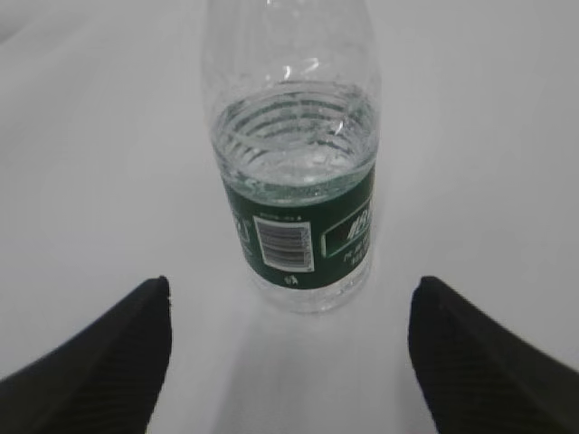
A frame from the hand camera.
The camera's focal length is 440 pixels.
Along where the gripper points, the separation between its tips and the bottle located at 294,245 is 4 centimetres.
